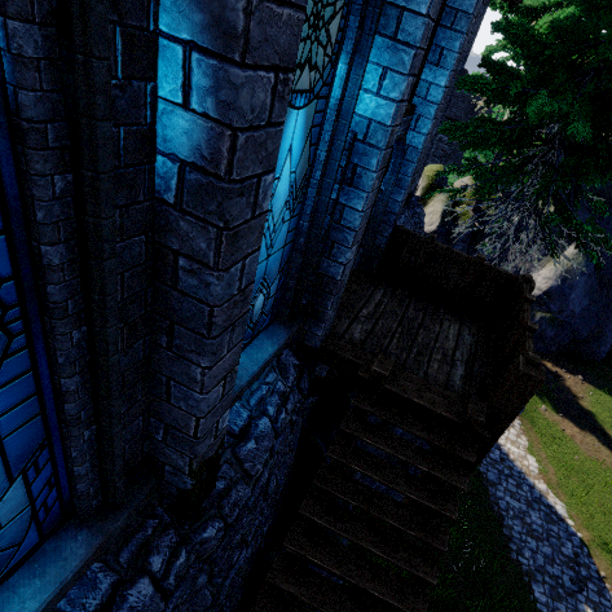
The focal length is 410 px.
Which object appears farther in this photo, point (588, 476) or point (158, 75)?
point (588, 476)

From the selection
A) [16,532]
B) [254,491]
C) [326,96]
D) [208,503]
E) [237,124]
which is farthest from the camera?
[254,491]

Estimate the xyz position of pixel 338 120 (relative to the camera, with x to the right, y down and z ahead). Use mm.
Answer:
(337, -1800, 4162)

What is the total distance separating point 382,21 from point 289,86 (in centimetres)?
268

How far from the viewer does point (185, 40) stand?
1.83 metres

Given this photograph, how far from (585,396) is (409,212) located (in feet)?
54.0

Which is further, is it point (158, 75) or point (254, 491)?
point (254, 491)

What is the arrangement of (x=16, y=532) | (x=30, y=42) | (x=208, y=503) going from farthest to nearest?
(x=208, y=503)
(x=16, y=532)
(x=30, y=42)

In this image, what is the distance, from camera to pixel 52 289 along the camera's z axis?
6.32 feet

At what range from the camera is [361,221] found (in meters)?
5.09

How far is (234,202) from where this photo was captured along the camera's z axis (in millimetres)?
2104

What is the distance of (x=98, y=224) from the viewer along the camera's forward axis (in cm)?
187

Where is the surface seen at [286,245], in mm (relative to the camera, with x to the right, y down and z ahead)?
(-188, -642, 4555)

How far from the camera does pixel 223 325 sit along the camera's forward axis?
2598mm

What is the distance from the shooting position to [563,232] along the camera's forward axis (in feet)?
26.1

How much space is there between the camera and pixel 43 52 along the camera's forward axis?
4.87 ft

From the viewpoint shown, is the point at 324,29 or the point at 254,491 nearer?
the point at 324,29

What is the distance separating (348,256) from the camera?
209 inches

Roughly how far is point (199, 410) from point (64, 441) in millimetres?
785

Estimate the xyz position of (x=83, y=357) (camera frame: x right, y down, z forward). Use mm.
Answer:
(-1137, 276, 2256)

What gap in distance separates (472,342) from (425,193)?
872cm

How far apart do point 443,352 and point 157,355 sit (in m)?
5.25

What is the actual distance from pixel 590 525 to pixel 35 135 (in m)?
19.2
